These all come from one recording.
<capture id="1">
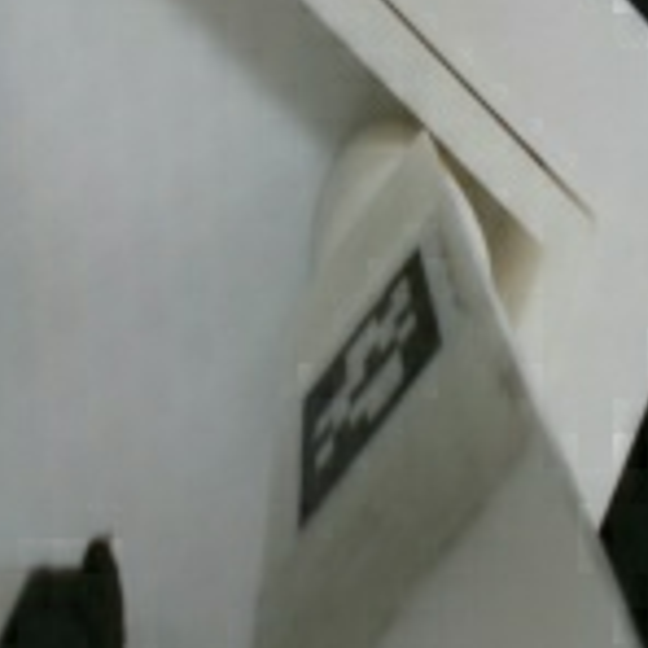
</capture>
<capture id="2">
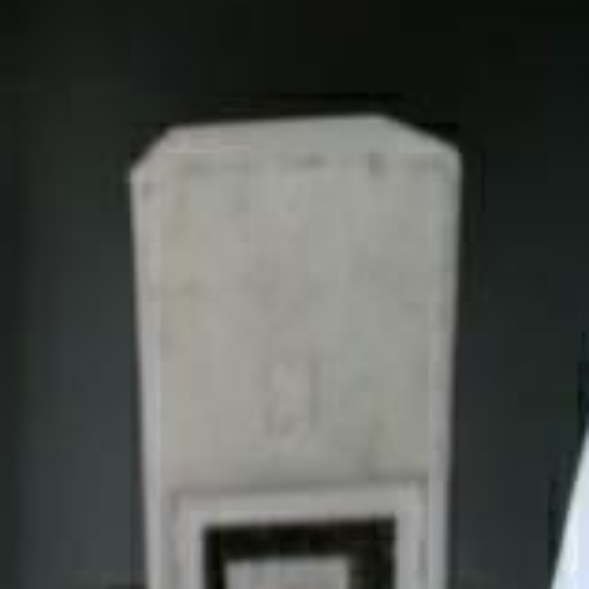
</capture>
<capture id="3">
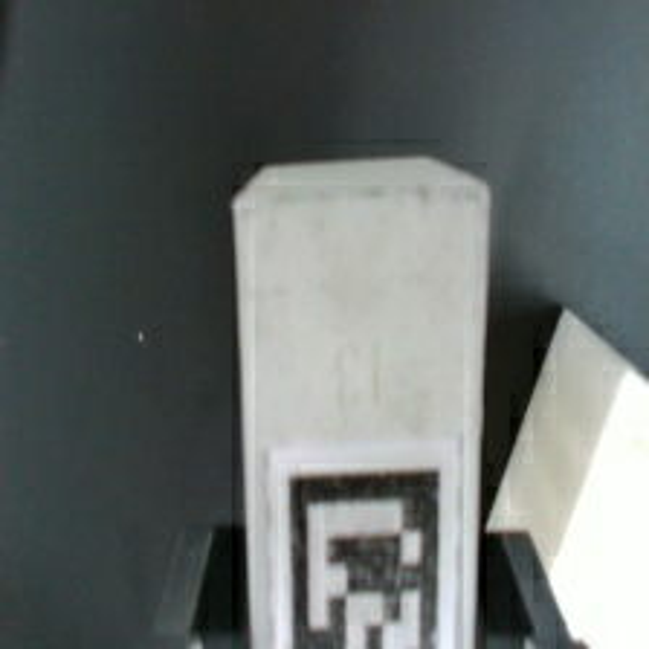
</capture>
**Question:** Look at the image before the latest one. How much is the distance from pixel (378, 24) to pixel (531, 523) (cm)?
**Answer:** 6.7

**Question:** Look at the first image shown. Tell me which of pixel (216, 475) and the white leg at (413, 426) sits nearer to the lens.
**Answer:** white leg at (413, 426)

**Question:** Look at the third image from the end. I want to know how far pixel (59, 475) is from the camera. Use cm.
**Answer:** 16.1

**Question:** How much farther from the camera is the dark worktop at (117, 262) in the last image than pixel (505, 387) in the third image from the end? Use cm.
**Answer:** 6.9

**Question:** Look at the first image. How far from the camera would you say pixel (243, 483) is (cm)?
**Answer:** 16.2

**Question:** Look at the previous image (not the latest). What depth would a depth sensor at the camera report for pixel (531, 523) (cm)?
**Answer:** 12.7

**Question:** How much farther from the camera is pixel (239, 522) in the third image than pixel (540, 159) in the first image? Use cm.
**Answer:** 2.1

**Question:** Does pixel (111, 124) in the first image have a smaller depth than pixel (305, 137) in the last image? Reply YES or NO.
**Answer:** NO

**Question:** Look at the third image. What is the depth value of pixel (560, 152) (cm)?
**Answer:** 12.7

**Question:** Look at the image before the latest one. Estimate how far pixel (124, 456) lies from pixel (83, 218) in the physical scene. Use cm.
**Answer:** 3.0

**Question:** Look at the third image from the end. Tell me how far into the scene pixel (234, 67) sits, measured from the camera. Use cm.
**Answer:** 14.5

